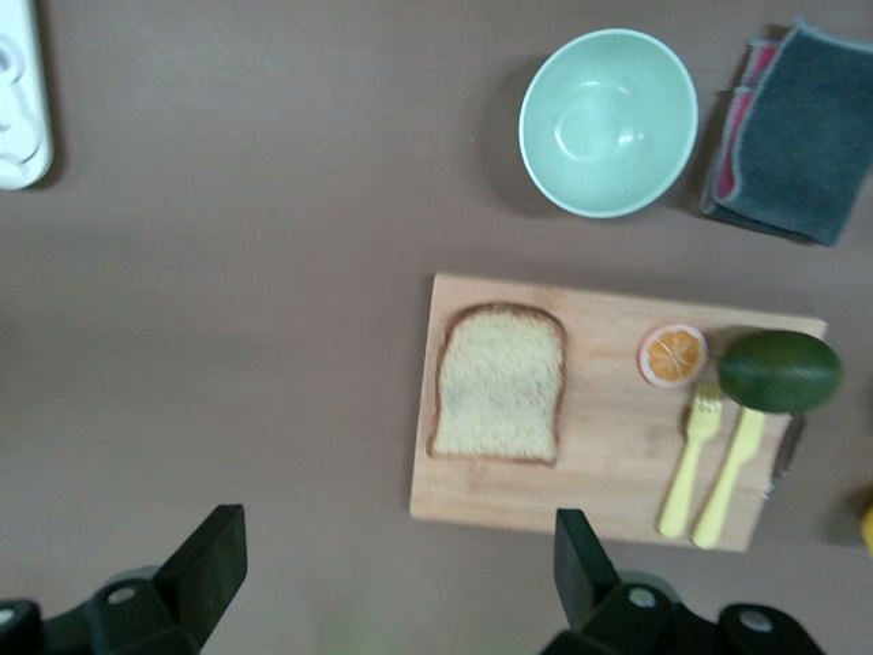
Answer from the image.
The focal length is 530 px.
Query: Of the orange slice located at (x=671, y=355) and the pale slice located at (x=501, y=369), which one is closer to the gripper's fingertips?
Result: The pale slice.
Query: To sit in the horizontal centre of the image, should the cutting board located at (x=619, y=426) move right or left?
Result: Left.
